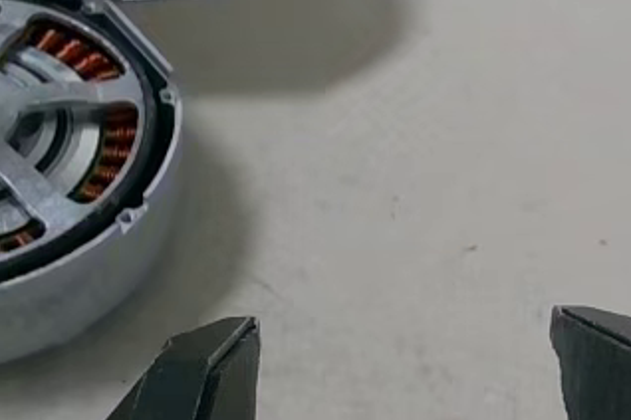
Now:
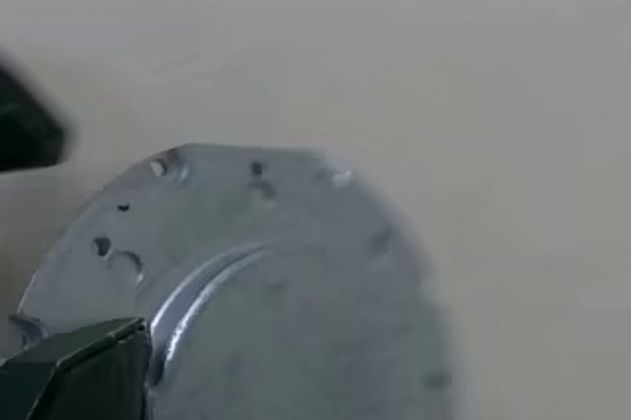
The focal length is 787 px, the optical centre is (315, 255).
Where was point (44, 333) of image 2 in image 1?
on the gripper
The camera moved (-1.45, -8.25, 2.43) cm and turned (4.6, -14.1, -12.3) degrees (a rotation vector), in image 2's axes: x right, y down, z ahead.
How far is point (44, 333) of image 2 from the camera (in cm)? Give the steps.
In image 1: it moves with the camera, so can't triangulate
Depth ≈ 10.5 cm
